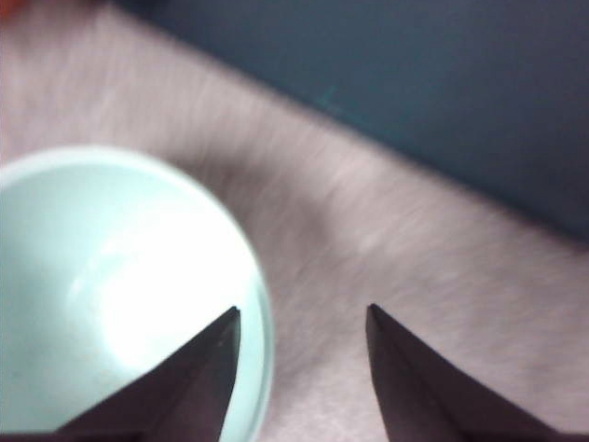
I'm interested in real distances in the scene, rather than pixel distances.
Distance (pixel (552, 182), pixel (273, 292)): 12.0cm.
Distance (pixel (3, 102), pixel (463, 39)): 21.0cm.
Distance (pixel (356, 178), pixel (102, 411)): 13.1cm.
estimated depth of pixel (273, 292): 17.8cm.
